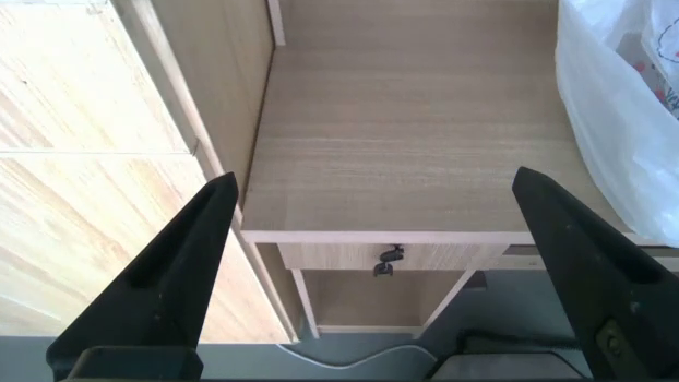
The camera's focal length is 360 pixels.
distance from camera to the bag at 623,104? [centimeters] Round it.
35 cm
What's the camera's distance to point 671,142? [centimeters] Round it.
32 cm
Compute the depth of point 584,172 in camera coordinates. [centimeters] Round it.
43 cm
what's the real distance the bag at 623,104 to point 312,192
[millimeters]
330 mm
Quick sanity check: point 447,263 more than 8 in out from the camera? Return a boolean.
true
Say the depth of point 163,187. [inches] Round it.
13 in
